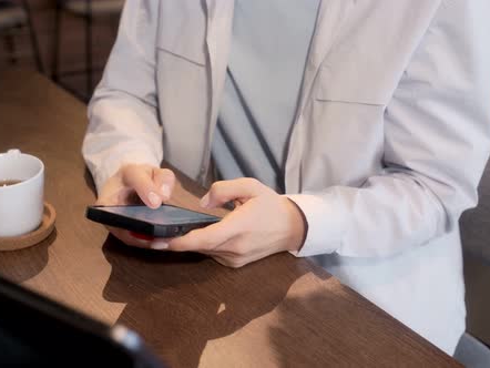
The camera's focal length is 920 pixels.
Tell me how far into the scene the smartphone at pixel (151,218) sits, measured from the camera. Answer in a sentence.

It's about 93.2cm away.

What's the as-the-crow-flies distance from the black phone screen at pixel (161,214) to the wooden coaster at pixel (16,239)? Tell me briefly.

Estimated: 16.1cm.

